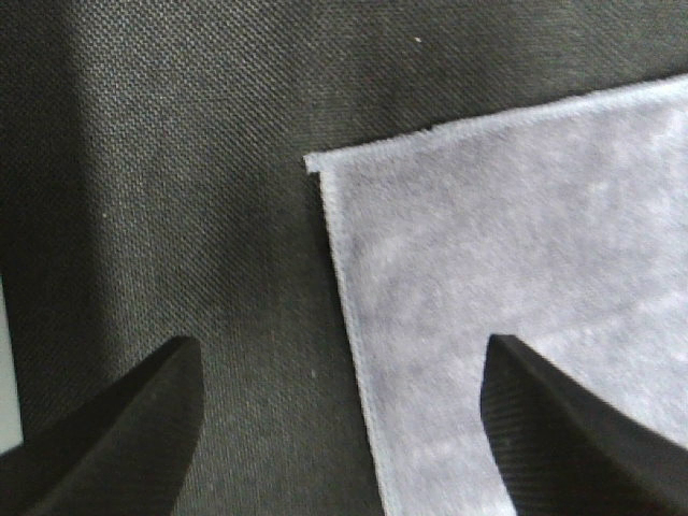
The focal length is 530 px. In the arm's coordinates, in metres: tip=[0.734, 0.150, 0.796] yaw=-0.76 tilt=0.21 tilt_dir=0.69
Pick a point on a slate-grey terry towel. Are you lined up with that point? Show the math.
Slate-grey terry towel: at (533, 223)
Where the gripper would land: (333, 297)
Error right in the image: about 0.068 m
Error up in the image: about 0.027 m
Image right, in the arm's axes = (cos(yaw), sin(yaw)) = (cos(-0.76), sin(-0.76)) = (0.725, -0.689)
Image up, in the arm's axes = (-sin(yaw), cos(yaw)) = (0.689, 0.725)
Move = error right * image right + error up * image up = 0.068 * (0.725, -0.689) + 0.027 * (0.689, 0.725) = (0.068, -0.027) m
Target = tip + move = (0.734, 0.150) + (0.068, -0.027) = (0.802, 0.123) m
Length of the move = sqrt(0.068^2 + (-0.027)^2) = 0.073 m
Lined up (within 0.02 m)? 0.073 >= 0.02, so no
